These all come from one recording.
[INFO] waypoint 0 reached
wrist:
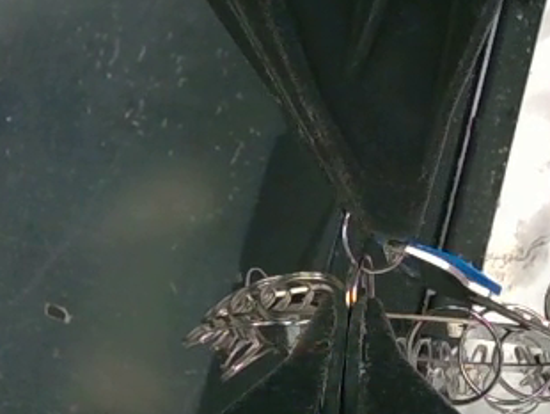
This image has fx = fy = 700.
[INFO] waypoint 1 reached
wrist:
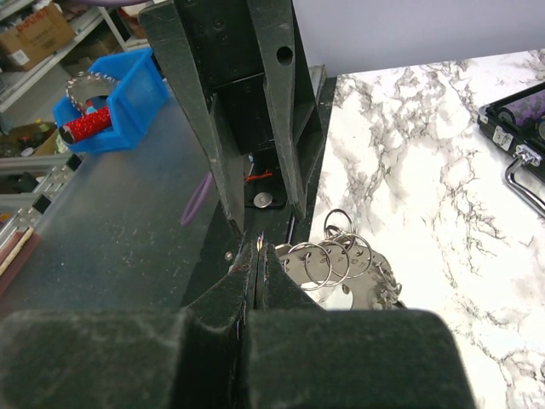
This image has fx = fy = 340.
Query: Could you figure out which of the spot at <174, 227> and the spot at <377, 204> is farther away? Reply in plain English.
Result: The spot at <174, 227> is the farther one.
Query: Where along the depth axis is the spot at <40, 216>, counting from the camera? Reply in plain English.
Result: 64.6 cm from the camera.
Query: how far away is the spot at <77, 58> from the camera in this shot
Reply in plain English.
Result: 236.4 cm.
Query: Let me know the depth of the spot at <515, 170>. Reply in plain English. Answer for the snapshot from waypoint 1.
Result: It's 41.3 cm away.
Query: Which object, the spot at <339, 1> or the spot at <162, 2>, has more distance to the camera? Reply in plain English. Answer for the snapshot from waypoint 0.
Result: Looks like the spot at <162, 2>.
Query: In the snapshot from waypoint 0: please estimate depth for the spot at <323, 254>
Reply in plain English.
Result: Roughly 42.9 cm from the viewpoint.
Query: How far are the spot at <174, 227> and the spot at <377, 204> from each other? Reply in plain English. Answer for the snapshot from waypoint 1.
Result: Close to 30.9 cm.
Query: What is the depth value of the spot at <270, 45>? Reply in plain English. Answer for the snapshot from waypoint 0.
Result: Around 12.2 cm.
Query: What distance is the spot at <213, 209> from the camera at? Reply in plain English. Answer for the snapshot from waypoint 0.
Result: The camera is 47.8 cm from the spot at <213, 209>.
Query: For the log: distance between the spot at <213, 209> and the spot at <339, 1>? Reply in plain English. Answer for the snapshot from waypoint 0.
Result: It's about 36.1 cm.
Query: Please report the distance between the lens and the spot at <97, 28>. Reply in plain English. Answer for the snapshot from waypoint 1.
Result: I'd estimate 242.1 cm.
